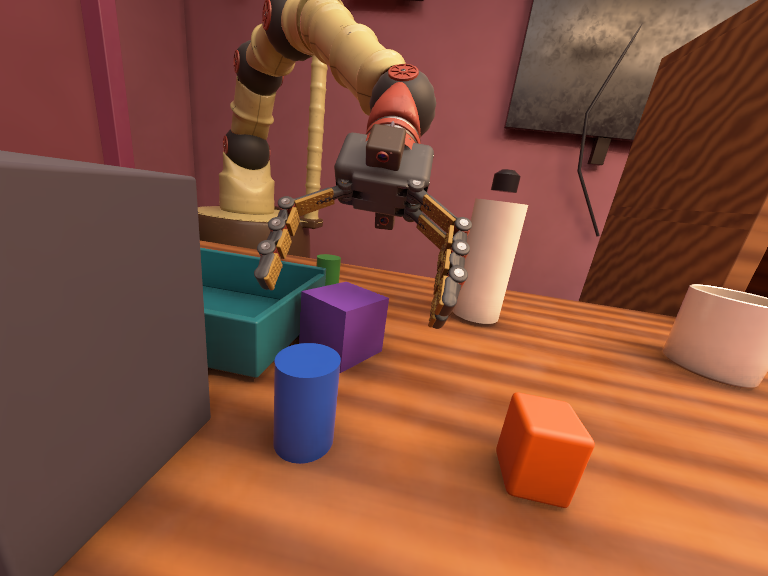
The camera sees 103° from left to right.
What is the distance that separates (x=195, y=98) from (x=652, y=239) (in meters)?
2.241

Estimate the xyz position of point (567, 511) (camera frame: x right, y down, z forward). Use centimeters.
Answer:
(10.5, 12.8, 17.4)

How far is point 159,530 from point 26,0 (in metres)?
0.858

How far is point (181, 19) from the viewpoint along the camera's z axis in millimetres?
1630

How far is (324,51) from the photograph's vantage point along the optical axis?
0.451 metres

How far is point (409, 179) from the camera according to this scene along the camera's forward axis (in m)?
0.281

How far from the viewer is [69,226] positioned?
0.346 feet

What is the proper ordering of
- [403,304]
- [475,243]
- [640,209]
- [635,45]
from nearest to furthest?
1. [475,243]
2. [403,304]
3. [640,209]
4. [635,45]

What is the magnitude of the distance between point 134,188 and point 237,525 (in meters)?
0.160

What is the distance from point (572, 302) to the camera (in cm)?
58.7

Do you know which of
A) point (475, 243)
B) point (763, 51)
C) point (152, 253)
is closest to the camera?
point (152, 253)

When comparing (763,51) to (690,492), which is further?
(763,51)

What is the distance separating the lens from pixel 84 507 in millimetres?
127

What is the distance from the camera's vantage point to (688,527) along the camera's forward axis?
17.4cm

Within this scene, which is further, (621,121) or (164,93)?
(164,93)

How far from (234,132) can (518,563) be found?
102.6 centimetres

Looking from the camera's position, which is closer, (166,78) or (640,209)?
(640,209)

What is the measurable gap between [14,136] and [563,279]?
82.55 inches

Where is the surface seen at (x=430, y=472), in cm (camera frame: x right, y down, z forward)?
(2.9, 11.4, 18.7)

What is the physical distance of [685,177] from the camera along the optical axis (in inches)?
24.14

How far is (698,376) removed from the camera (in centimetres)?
35.5

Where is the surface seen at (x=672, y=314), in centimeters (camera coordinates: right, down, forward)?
(56.0, 5.1, 59.0)

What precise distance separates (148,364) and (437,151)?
1734 mm
